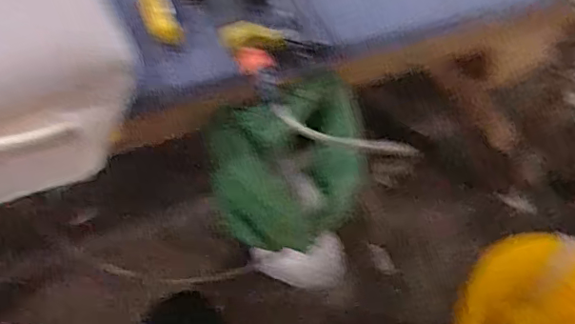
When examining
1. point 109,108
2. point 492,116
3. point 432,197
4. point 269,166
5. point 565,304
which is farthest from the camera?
point 432,197

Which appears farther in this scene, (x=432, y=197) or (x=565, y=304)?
(x=432, y=197)

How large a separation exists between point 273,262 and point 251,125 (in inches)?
22.47

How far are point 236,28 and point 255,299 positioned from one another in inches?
33.93

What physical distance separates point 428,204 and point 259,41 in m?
1.132

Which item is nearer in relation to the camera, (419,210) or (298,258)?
(298,258)

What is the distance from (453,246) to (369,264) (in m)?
0.497

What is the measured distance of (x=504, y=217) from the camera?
1.578 meters

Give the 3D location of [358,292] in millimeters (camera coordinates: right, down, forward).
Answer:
(163, 299, 1276)

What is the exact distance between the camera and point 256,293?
1.337m

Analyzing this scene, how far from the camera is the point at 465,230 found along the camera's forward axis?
163.3 centimetres

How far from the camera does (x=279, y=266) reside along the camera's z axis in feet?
4.152

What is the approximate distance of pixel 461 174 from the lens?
1.565m

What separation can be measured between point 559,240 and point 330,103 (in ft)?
1.675

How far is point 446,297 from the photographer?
121.9cm

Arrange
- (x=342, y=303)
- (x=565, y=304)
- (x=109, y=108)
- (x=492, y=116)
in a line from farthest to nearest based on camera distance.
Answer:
(x=492, y=116) > (x=342, y=303) > (x=565, y=304) > (x=109, y=108)

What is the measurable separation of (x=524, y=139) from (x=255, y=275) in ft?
2.620

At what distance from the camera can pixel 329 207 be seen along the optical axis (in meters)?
0.874

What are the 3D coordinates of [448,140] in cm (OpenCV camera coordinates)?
(43.9, -5.8, 150.7)

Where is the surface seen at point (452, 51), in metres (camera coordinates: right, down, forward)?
(0.277, -0.185, 0.930)

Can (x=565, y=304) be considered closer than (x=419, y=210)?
Yes

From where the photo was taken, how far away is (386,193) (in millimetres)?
1638

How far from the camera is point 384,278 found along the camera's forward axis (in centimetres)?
126.3
